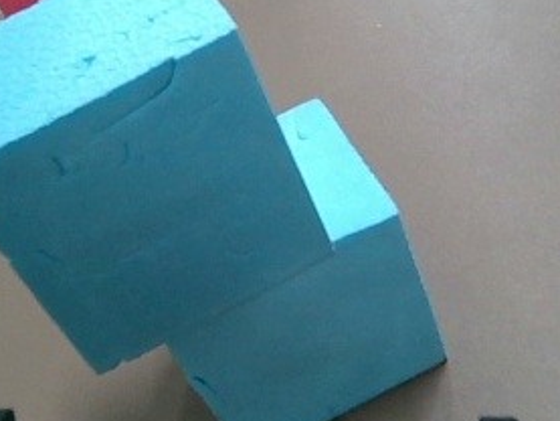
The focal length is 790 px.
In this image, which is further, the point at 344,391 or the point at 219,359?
the point at 344,391

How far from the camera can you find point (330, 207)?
191 millimetres

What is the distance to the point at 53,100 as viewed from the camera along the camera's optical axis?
0.474 feet

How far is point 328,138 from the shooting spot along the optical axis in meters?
0.211

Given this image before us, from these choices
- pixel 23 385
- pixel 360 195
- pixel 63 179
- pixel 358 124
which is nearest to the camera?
pixel 63 179

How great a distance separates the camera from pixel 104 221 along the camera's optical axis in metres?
0.157

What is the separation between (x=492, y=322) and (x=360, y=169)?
6.6 cm

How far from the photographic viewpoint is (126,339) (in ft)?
0.584

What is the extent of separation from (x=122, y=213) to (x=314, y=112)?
8.2 centimetres

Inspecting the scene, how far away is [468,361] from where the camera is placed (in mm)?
221

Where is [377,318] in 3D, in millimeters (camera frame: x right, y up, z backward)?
(25, -27, -200)

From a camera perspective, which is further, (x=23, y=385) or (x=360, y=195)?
(x=23, y=385)

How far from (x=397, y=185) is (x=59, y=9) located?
145 mm

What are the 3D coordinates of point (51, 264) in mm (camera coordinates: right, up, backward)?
(-45, -10, -159)

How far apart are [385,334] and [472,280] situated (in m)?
0.049

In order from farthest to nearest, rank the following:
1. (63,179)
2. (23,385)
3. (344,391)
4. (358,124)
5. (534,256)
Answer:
(358,124) > (23,385) > (534,256) > (344,391) > (63,179)

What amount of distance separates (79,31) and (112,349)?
0.070 m

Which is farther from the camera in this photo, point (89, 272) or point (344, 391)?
point (344, 391)

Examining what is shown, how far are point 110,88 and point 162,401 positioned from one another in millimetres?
134

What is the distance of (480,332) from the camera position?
22.6 centimetres

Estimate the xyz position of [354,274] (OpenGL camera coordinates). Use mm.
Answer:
(18, -15, -189)

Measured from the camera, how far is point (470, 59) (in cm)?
31.7

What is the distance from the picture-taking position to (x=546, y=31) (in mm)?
314
